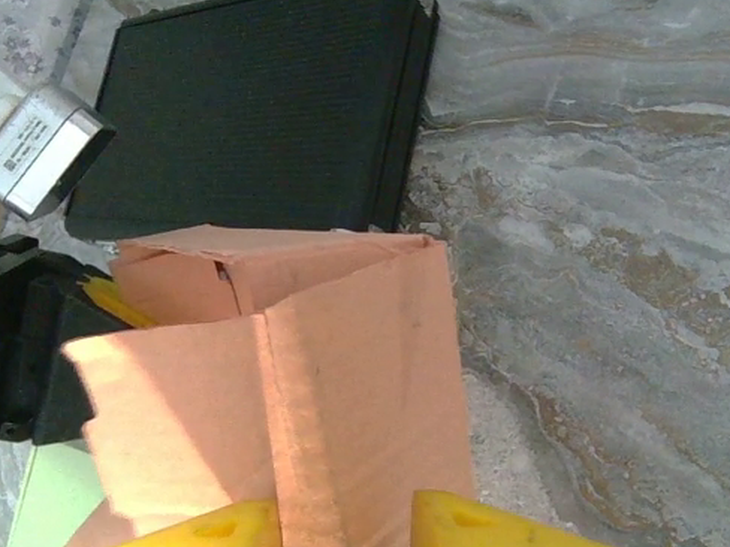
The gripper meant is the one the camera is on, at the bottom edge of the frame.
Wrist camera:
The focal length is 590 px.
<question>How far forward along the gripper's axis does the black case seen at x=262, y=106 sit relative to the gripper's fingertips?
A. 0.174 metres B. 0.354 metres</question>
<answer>B</answer>
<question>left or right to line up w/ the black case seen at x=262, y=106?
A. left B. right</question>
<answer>A</answer>
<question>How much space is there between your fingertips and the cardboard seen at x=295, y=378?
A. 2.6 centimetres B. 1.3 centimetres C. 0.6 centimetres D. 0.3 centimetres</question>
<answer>A</answer>
